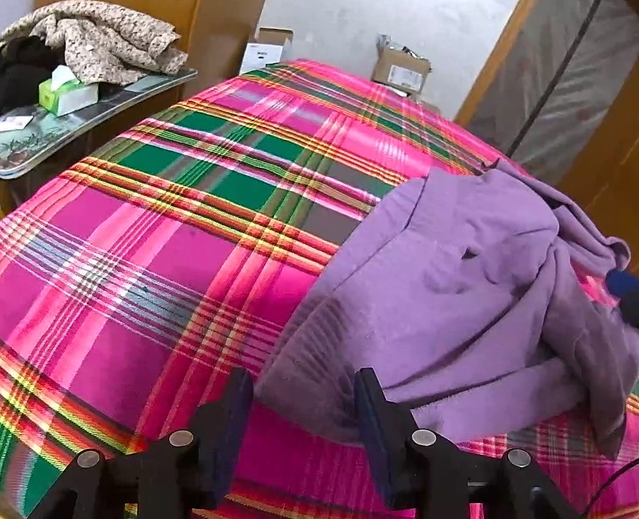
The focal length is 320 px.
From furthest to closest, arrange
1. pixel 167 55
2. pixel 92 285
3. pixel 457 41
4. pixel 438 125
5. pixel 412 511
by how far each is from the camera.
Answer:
1. pixel 457 41
2. pixel 167 55
3. pixel 438 125
4. pixel 92 285
5. pixel 412 511

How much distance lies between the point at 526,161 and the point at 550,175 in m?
0.19

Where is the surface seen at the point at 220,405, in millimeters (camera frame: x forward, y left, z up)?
(87, 30, -44)

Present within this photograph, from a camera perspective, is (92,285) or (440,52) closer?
(92,285)

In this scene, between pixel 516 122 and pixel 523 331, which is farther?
pixel 516 122

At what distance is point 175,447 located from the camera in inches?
2.58

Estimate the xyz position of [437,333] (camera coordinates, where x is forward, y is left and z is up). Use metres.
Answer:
(0.163, -0.064, -0.039)

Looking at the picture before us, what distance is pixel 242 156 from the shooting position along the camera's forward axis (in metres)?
0.24

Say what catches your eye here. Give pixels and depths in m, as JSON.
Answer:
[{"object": "plaid bed", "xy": [141, 246], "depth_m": 0.155}]

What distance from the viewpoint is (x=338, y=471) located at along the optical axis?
11.1cm

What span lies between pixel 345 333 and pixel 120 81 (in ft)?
2.43

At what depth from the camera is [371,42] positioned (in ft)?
3.68

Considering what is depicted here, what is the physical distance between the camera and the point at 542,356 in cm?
18.2

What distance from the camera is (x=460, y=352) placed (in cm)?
16.4

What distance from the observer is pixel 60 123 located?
41.2 centimetres

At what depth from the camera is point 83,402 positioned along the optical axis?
94 millimetres

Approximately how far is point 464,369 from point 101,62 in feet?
2.52

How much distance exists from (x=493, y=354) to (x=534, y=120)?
181.5 centimetres
